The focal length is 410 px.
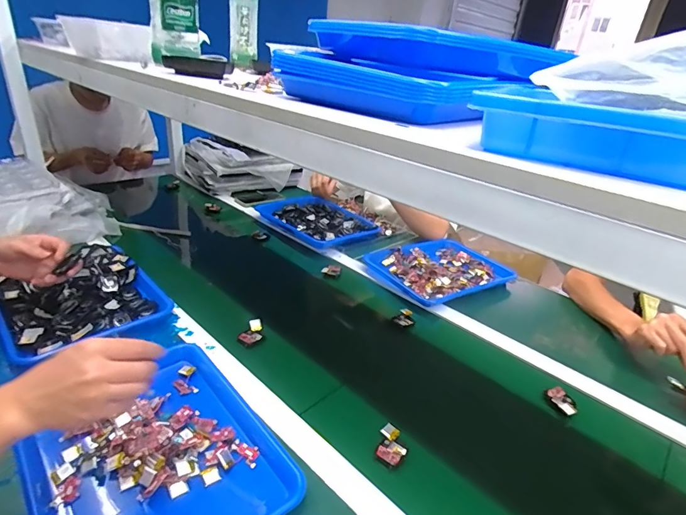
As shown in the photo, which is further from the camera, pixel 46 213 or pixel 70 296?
pixel 46 213

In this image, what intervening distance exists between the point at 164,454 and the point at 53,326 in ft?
1.104

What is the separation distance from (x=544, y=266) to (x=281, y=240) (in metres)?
1.673

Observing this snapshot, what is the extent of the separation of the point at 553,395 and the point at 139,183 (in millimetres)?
1481

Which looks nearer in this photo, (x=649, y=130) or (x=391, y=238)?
(x=649, y=130)

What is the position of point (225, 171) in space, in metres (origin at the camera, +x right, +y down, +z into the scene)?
(-0.368, -0.270, 1.275)

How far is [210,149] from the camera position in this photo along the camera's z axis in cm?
135.2

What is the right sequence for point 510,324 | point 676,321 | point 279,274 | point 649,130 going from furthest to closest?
1. point 279,274
2. point 510,324
3. point 676,321
4. point 649,130

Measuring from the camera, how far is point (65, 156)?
1.406 meters

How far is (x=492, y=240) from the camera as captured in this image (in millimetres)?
2221

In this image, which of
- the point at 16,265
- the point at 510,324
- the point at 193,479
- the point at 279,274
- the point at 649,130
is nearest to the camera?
the point at 649,130

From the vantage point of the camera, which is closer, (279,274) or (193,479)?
(193,479)

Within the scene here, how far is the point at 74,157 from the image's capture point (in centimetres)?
141.0

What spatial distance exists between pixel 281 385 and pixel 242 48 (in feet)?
2.390

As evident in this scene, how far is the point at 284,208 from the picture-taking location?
3.910 ft

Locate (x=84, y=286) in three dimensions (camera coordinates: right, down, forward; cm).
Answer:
(-47.9, 5.3, 75.5)

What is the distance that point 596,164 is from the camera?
0.945 ft

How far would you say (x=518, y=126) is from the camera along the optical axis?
0.304m

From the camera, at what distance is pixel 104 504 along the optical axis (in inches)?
17.92

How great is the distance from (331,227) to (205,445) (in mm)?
687

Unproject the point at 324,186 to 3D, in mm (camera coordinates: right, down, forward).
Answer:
(-51, -193, 1115)

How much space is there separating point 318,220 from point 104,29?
61.7 cm

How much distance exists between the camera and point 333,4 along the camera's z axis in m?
2.443
